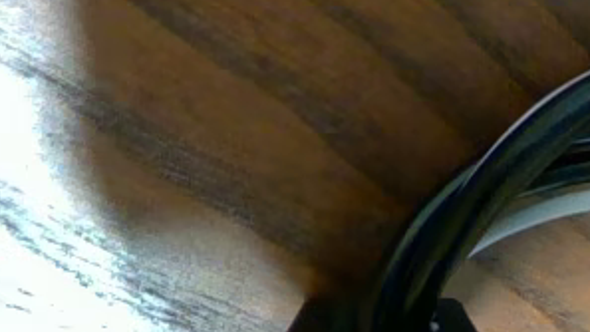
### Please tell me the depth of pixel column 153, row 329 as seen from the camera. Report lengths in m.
about 0.097 meters

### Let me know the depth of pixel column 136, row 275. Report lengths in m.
about 0.093 meters

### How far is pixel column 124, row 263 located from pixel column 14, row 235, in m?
about 0.014 meters

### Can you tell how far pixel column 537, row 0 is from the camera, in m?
about 0.079 meters

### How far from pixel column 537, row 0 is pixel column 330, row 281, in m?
about 0.049 meters

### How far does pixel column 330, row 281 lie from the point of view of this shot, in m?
about 0.096 meters

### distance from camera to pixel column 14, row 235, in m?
about 0.088 meters

